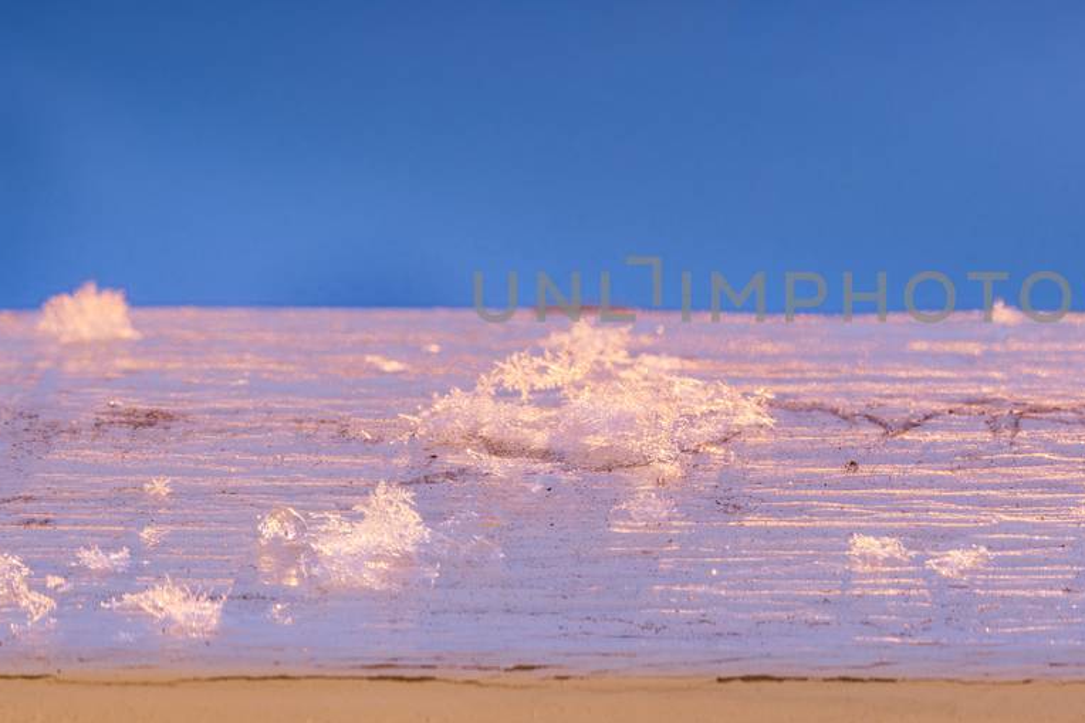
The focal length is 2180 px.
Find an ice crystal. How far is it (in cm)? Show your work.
Location: (591, 409)
Edges: (409, 418), (764, 409)
Size in the image = √((764 - 409)² + (418 - 409)²) = 355 px
Actual size ≈ 1.3 cm
Depth = focal length · actual size / size in the image = 2180 · 1.3 / 355 = 8.0 cm
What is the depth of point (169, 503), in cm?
7.6
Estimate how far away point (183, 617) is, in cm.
7.3
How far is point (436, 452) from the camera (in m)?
0.08
